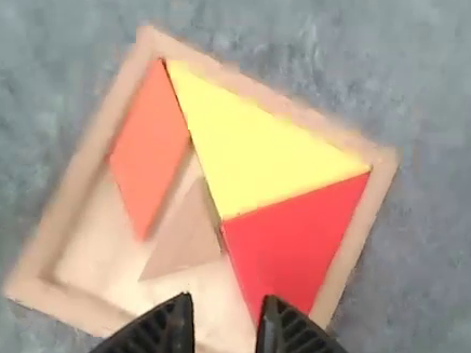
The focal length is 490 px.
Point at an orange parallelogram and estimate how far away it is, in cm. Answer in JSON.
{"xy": [148, 151], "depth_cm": 19.4}
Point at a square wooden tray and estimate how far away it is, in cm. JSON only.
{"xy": [98, 261], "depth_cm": 19.8}
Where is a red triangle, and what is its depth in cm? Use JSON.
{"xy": [286, 239], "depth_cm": 20.0}
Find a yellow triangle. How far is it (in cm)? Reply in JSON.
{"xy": [254, 147], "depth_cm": 20.1}
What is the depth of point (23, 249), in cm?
19.5
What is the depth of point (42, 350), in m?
0.194
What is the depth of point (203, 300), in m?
0.203
